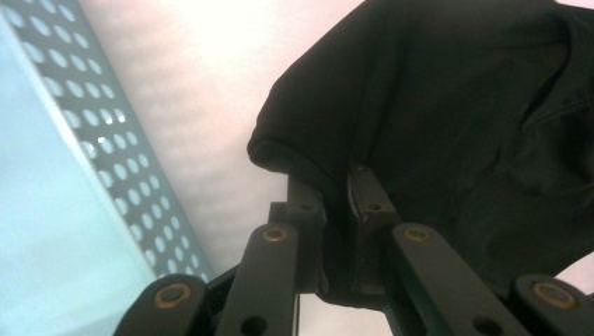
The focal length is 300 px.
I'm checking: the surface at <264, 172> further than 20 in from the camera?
no
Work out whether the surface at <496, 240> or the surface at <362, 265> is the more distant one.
the surface at <496, 240>
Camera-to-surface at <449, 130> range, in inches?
7.3 in
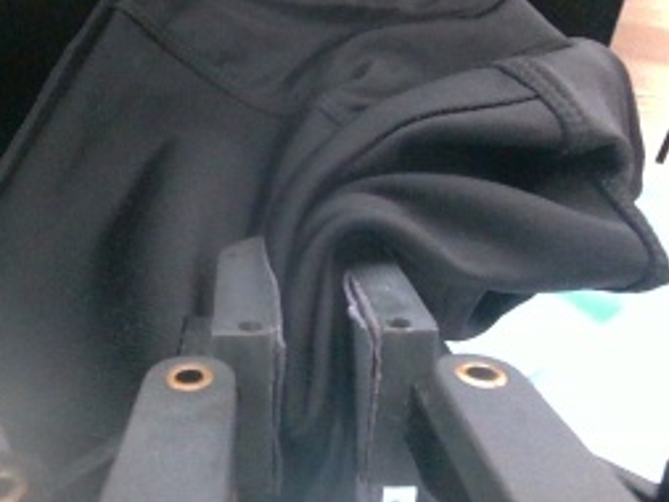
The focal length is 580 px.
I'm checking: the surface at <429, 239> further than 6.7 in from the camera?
no
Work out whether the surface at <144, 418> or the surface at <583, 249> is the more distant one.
the surface at <583, 249>
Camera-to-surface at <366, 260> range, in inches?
4.3 in
